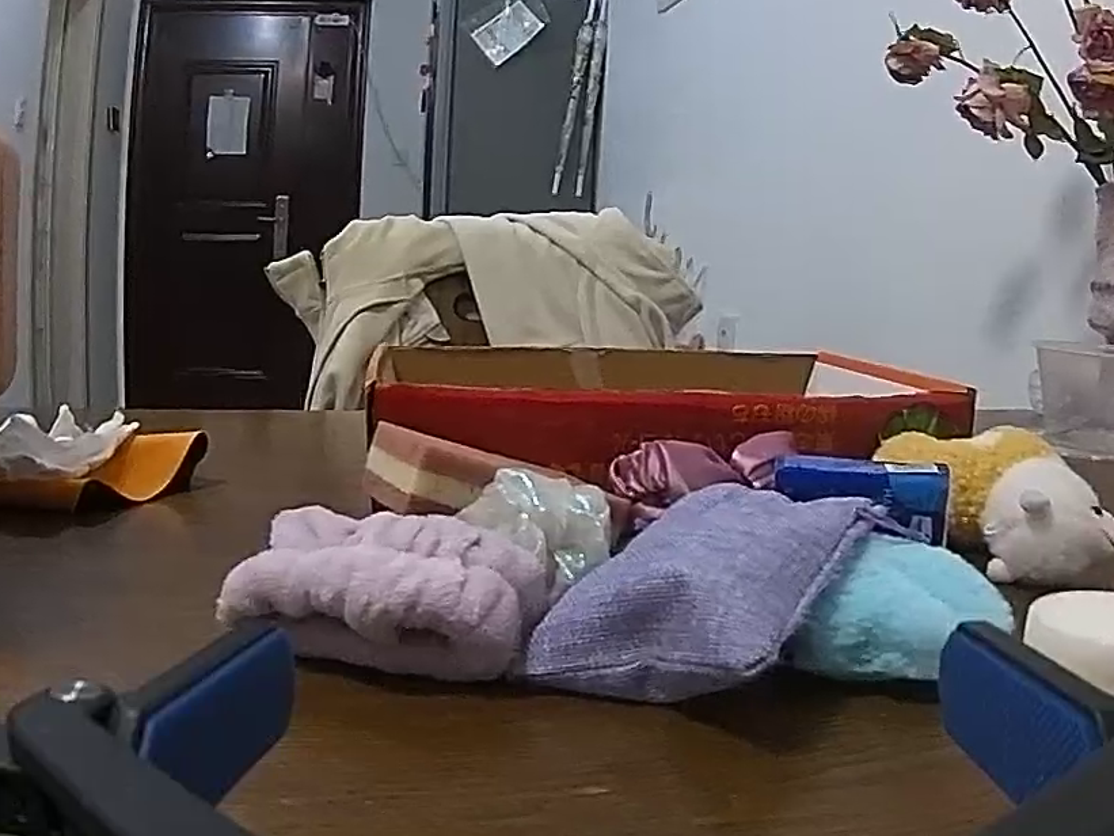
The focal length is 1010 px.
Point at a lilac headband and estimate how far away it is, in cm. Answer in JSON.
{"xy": [390, 584], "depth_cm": 30.0}
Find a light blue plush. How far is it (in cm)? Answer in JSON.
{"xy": [898, 611], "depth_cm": 31.4}
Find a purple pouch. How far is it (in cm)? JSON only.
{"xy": [695, 597], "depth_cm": 29.4}
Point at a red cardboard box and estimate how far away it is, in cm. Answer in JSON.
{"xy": [668, 407], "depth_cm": 51.0}
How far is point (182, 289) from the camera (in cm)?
468.1
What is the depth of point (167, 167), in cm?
460.3
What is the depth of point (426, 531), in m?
0.333
